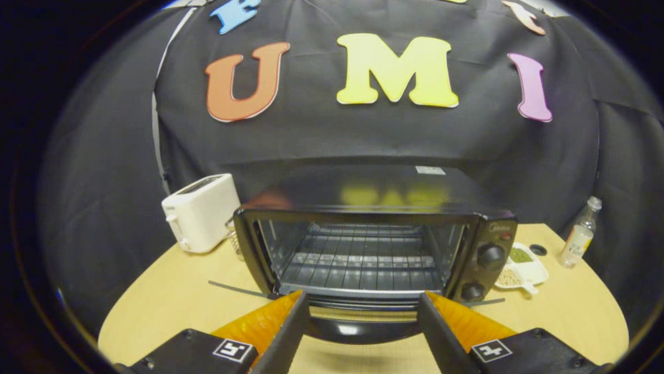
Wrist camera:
For my depth test, please say which of the white toaster at (200, 212) and the white dish at (526, 269) is the farther object.
=> the white toaster
Along the viewing direction, how far away is the toaster oven at (373, 236) (cm)?
=> 44.1 cm
What depth would a depth sensor at the camera report for the spot at (393, 360) (cm)?
=> 18.6 cm
